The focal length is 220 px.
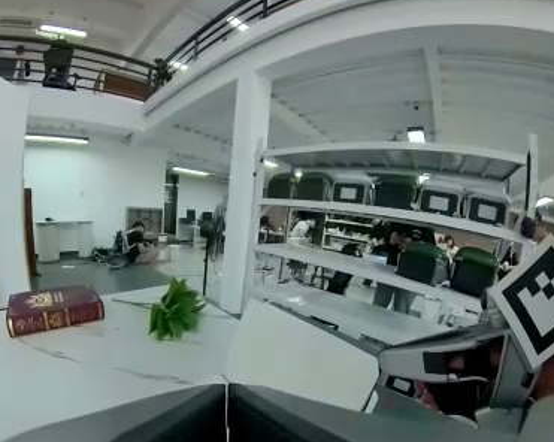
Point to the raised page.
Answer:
(305, 351)

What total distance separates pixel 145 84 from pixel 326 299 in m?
4.501

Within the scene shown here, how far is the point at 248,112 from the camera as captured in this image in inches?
81.13

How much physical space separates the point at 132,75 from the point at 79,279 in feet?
11.896

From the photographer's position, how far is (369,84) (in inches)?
98.12

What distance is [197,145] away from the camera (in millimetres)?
4737

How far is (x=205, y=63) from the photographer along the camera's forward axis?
2.349 meters

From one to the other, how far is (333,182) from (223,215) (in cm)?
135.1

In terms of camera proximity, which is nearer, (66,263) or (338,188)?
(338,188)

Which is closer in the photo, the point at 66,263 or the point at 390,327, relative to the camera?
the point at 390,327

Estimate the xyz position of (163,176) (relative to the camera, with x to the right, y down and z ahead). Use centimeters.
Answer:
(-254.6, -110.4, 483.6)

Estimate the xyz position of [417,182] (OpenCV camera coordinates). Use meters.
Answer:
(0.954, -0.282, 1.516)

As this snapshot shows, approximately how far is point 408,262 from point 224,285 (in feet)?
5.408

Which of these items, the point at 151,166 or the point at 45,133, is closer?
the point at 45,133

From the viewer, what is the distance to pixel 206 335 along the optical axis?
438 mm

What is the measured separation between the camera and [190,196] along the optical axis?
17.223 feet

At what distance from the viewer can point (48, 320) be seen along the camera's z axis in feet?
0.948

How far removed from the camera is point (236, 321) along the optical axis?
0.533m
